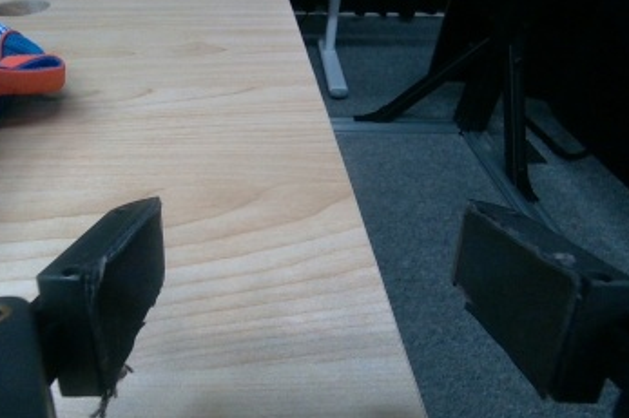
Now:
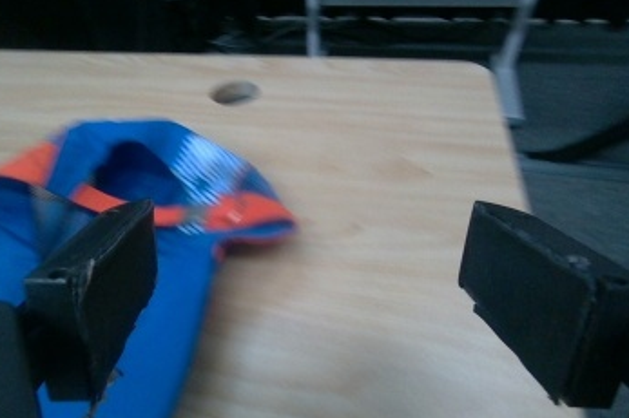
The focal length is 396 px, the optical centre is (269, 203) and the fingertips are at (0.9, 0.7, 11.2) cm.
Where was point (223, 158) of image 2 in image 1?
out of view
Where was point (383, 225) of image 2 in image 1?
[177, 86]
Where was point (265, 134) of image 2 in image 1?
[55, 36]
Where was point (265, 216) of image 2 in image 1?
[26, 60]
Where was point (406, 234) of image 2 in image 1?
[201, 90]
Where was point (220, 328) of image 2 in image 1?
out of view
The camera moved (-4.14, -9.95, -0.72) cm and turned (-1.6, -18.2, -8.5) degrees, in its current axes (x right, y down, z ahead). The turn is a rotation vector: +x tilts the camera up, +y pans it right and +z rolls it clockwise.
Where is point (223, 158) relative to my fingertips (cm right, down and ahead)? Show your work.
Same point in image 1: out of view, so can't triangulate
Depth by eye ~ 26.9 cm
Right of the camera = (x - centre x) * depth / focal length = (223 - 269) * 26.9 / 396 = -3.1 cm
Down from the camera = (y - centre y) * depth / focal length = (158 - 203) * 26.9 / 396 = -3.1 cm
From the fingertips = (right, down, depth) - fingertips = (-3.1, -3.1, 26.9) - (0.9, 0.7, 11.2) = (-4.0, -3.8, 15.7) cm
Is that point where the fingertips would close? no
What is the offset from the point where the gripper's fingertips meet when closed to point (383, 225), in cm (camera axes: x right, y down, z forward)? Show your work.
Same point in image 1: (177, 86)
Lens distortion: small
Without the rotation = (177, 86) rotated by (1.6, 18.2, 8.5) degrees = (323, 73)
Shift in y = 73 - 225 = -152 px
Pixels from centre = 73 - 203 = -130 px
Depth = (focal length * move down - pixels from centre * move ahead) / shift = (396 * (-9.95) - (-130) * (-0.72)) / (-152) = (-3940.2 - 93.6) / (-152) = -4033.8 / (-152) = 26.5 cm
Right of the camera = (x - centre x) * depth / focal length = (383 - 269) * 26.5 / 396 = 7.6 cm
Down from the camera = (y - centre y) * depth / focal length = (225 - 203) * 26.5 / 396 = 1.5 cm
From the fingertips = (right, down, depth) - fingertips = (7.6, 1.5, 26.5) - (0.9, 0.7, 11.2) = (6.7, 0.8, 15.3) cm
Is that point where the fingertips would close? no
